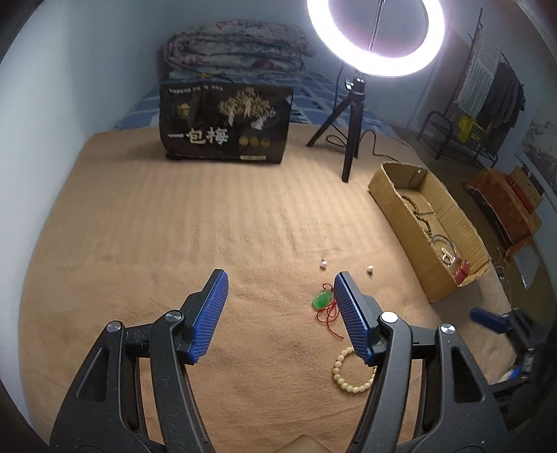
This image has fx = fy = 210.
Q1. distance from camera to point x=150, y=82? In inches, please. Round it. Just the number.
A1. 27

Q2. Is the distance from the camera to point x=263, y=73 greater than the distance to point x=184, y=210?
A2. yes

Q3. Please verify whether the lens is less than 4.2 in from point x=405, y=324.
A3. yes

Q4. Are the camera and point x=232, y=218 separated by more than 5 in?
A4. yes

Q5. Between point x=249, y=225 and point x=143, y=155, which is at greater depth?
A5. point x=143, y=155

